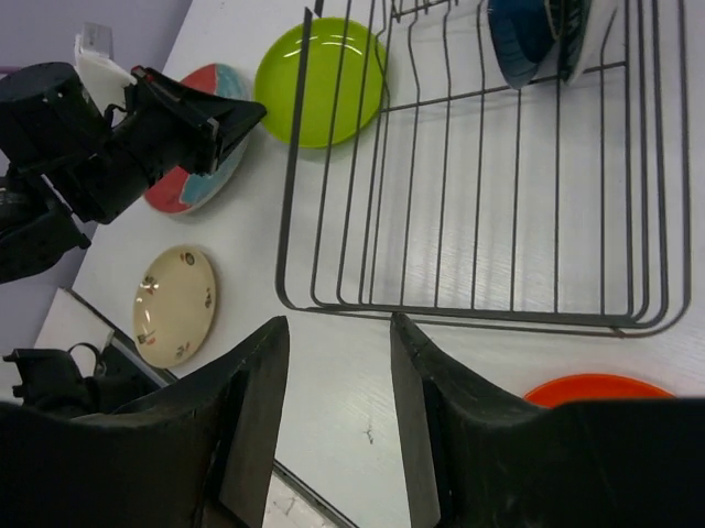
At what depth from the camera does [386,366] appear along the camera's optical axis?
1.268 ft

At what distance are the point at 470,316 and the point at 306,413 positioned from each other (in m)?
0.187

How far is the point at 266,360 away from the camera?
0.107m

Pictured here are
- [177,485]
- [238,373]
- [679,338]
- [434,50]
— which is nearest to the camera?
[177,485]

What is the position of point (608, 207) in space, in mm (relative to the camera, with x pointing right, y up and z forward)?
(188, 44, 320)

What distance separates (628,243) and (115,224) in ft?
2.183

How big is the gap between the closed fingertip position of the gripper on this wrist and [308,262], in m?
0.309

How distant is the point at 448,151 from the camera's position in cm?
39.6

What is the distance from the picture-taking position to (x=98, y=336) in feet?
2.014

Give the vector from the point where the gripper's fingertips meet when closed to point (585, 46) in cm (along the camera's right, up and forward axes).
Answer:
(13.7, 14.5, 9.7)

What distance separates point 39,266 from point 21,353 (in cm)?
16.0

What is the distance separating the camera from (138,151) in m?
0.368

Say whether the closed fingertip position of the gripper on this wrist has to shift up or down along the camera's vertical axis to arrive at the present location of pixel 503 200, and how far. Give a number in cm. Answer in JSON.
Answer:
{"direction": "up", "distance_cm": 7.4}

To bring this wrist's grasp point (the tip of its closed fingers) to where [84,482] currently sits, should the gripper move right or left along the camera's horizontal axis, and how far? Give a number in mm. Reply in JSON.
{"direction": "left", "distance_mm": 21}

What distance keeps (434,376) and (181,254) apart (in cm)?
52.2

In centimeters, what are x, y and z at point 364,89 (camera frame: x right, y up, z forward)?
(0.9, 17.4, 42.5)

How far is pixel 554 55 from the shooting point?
1.164 feet

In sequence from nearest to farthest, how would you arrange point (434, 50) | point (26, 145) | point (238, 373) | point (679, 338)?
1. point (238, 373)
2. point (679, 338)
3. point (26, 145)
4. point (434, 50)

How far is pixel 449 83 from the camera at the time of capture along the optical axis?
0.408m

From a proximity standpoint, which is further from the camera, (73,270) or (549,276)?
(73,270)

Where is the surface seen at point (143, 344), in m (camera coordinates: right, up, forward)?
(-0.268, -0.099, 0.550)

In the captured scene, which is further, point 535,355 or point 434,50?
point 434,50

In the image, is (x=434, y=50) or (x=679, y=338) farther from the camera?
(x=434, y=50)

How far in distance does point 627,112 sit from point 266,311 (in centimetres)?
37.3

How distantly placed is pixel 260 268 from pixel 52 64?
10.10 inches

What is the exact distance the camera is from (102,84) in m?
0.387

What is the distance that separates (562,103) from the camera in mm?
353
